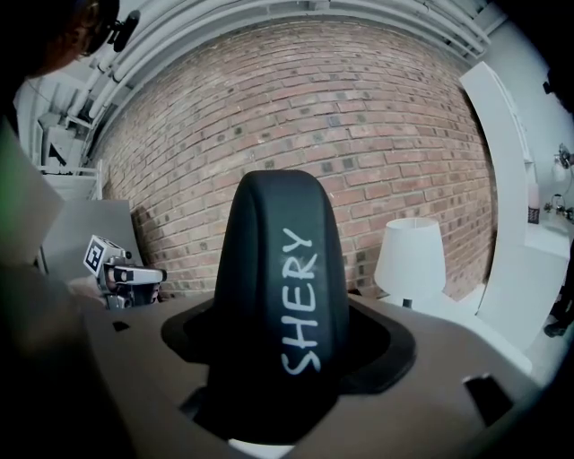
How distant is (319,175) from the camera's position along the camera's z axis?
1.517 feet

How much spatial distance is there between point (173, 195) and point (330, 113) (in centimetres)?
77.6

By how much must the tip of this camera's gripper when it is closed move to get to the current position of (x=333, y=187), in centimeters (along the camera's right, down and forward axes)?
(17.1, -19.7, 35.8)

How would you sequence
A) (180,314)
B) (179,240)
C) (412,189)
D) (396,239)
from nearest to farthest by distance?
(180,314)
(396,239)
(412,189)
(179,240)

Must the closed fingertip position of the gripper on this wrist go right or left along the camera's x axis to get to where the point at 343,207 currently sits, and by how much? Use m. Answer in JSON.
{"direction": "right", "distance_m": 0.209}

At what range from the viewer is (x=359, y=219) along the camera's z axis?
0.474 m

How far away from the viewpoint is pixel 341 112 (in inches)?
16.50

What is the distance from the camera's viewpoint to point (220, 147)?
474 mm

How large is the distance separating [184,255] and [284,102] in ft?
2.680

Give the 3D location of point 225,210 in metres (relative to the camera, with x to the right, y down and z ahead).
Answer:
(-0.247, -0.069, 0.507)

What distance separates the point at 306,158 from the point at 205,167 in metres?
0.412

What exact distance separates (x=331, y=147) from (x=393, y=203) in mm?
327

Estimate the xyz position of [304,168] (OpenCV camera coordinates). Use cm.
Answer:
(6.0, -21.1, 46.3)

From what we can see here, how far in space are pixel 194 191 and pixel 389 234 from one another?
0.730 m

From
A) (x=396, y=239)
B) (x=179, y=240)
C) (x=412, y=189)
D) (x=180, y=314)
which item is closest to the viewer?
(x=180, y=314)

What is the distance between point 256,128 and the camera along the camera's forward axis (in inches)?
17.85

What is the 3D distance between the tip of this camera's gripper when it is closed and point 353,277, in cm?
50.7

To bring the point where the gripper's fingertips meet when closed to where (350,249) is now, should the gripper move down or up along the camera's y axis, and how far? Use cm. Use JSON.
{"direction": "down", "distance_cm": 3.3}

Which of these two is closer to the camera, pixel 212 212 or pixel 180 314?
pixel 180 314

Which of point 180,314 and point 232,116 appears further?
point 232,116

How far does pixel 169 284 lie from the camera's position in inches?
23.52

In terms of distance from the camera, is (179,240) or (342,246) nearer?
(342,246)

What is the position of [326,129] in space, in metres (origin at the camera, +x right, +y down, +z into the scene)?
(0.144, -0.370, 0.436)

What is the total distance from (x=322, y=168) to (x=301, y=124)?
0.192 m

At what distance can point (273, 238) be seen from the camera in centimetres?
6.4

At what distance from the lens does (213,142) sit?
18.59 inches

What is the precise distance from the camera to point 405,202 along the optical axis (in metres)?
0.446
